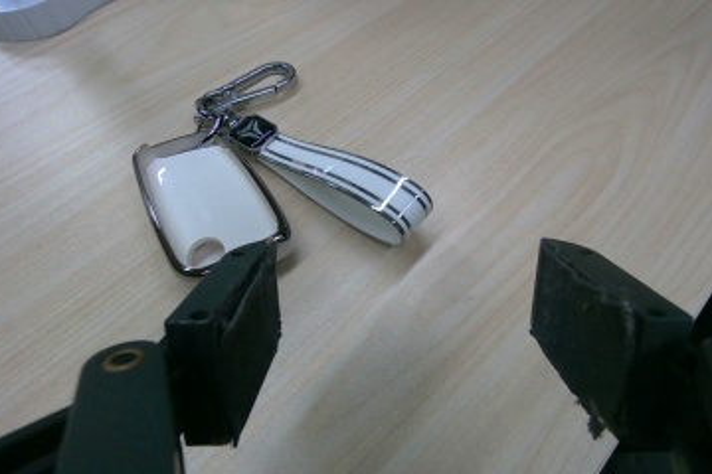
Judging by the image, how wide do you think the strap is? Answer in a sentence.
=> The strap measures 23 millimetres across.
Tell me the distance from the viewpoint to the key fob. Answer in a sentence.
=> In camera coordinates, the key fob has a depth of 150 millimetres.
Tell me how far into the scene the strap sits, measured from the camera. Answer in a sentence.
=> From where the picture was taken, the strap is about 149 millimetres away.
Length of the straight line joining the strap at (345, 182) and the key fob at (206, 202)? Answer in a sentence.
=> The vector from the strap to the key fob has a length of 49 millimetres.
